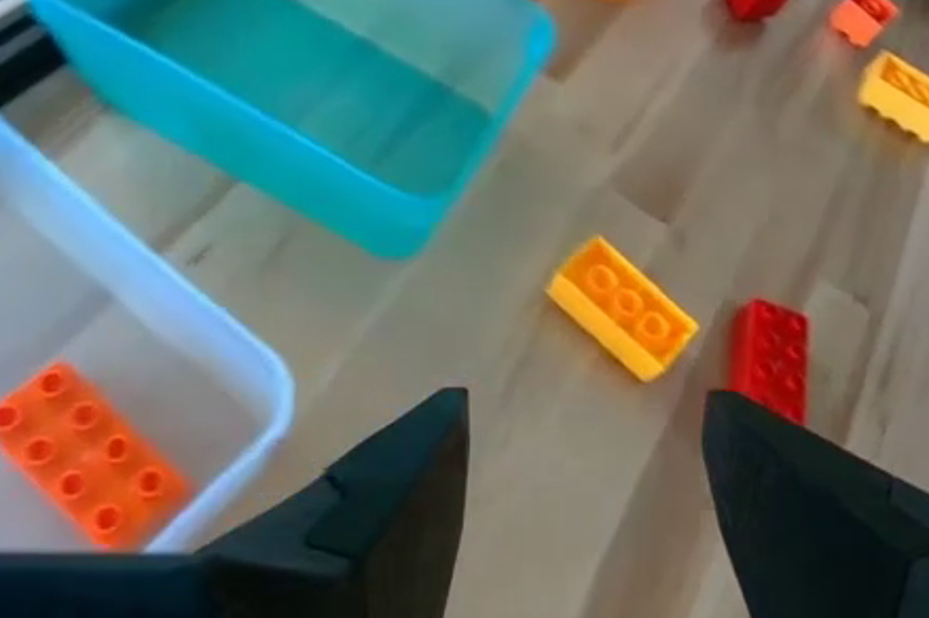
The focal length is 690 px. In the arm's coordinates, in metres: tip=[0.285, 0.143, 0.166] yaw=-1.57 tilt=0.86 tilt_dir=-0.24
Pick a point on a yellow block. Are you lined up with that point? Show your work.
Yellow block: pixel (915, 100)
Going straight down, the gripper lands at: (439, 563)
Offset right in the picture ≈ 0.287 m
Offset up in the picture ≈ 0.288 m
Picture right, in the arm's axes = (cos(yaw), sin(yaw)) = (cos(-1.57), sin(-1.57)) = (0.001, -1.000)
Picture up, in the arm's axes = (-sin(yaw), cos(yaw)) = (1.000, 0.001)
Move = offset right × picture right + offset up × picture up = 0.287 × (0.001, -1.000) + 0.288 × (1.000, 0.001) = (0.288, -0.287) m
New position = tip + move = (0.285, 0.143) + (0.288, -0.287) = (0.573, -0.144) m
Distance to move = √(0.288² + (-0.287)²) = 0.407 m
Lined up (within 0.02 m)? 0.407 ≥ 0.02, so no
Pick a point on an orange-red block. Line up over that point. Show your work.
Orange-red block: pixel (68, 439)
Going straight down, the gripper lands at: (439, 563)
Offset right in the picture ≈ -0.130 m
Offset up in the picture ≈ 0.031 m
Picture right, in the arm's axes = (cos(yaw), sin(yaw)) = (cos(-1.57), sin(-1.57)) = (0.001, -1.000)
Picture up, in the arm's axes = (-sin(yaw), cos(yaw)) = (1.000, 0.001)
Move = offset right × picture right + offset up × picture up = -0.130 × (0.001, -1.000) + 0.031 × (1.000, 0.001) = (0.031, 0.130) m
New position = tip + move = (0.285, 0.143) + (0.031, 0.130) = (0.316, 0.273) m
Distance to move = √(0.031² + 0.130²) = 0.134 m
Lined up before moving (within 0.02 m)? 0.134 ≥ 0.02, so no
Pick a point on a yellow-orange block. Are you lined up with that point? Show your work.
Yellow-orange block: pixel (604, 291)
Going straight down, the gripper lands at: (439, 563)
Offset right in the picture ≈ 0.066 m
Offset up in the picture ≈ 0.118 m
Picture right, in the arm's axes = (cos(yaw), sin(yaw)) = (cos(-1.57), sin(-1.57)) = (0.001, -1.000)
Picture up, in the arm's axes = (-sin(yaw), cos(yaw)) = (1.000, 0.001)
Move = offset right × picture right + offset up × picture up = 0.066 × (0.001, -1.000) + 0.118 × (1.000, 0.001) = (0.118, -0.066) m
New position = tip + move = (0.285, 0.143) + (0.118, -0.066) = (0.403, 0.077) m
Distance to move = √(0.118² + (-0.066)²) = 0.135 m
Lined up (within 0.02 m)? 0.135 ≥ 0.02, so no
